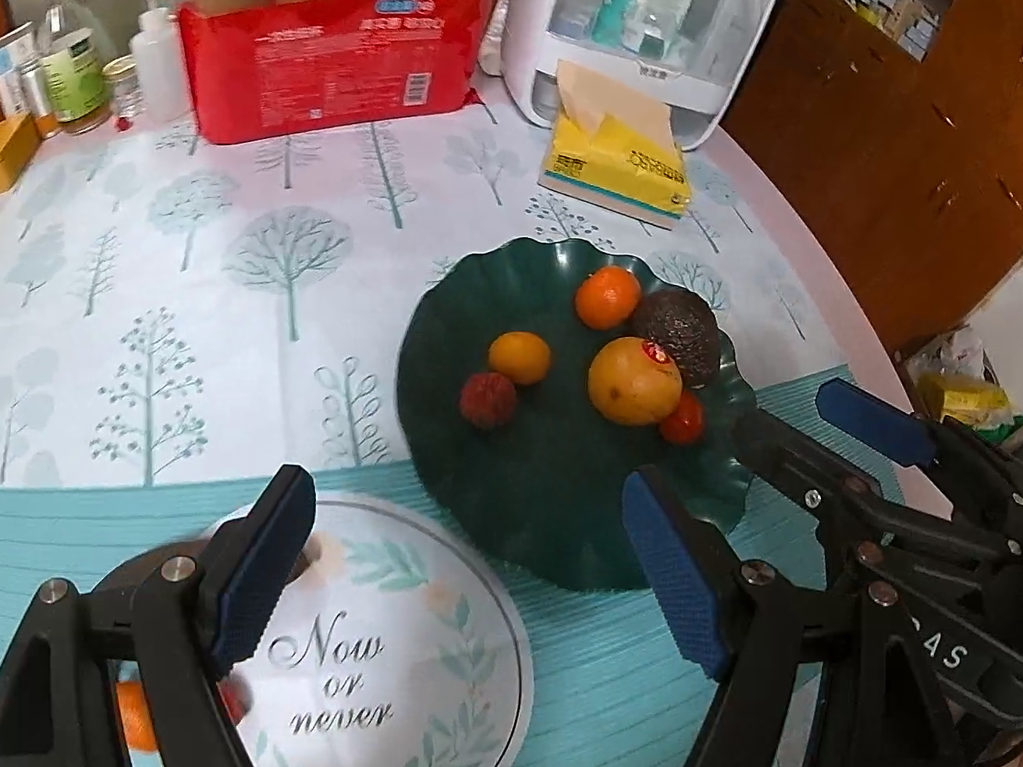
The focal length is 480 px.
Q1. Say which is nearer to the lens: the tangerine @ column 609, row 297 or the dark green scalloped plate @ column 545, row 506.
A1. The dark green scalloped plate

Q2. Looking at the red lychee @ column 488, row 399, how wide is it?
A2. ~3.2 centimetres

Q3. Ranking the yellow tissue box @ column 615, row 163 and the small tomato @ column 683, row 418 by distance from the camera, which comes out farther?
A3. The yellow tissue box

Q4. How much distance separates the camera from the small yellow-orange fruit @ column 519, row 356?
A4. ~27.3 centimetres

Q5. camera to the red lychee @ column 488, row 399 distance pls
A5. ~25.7 centimetres

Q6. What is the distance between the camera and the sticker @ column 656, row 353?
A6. ~25.5 centimetres

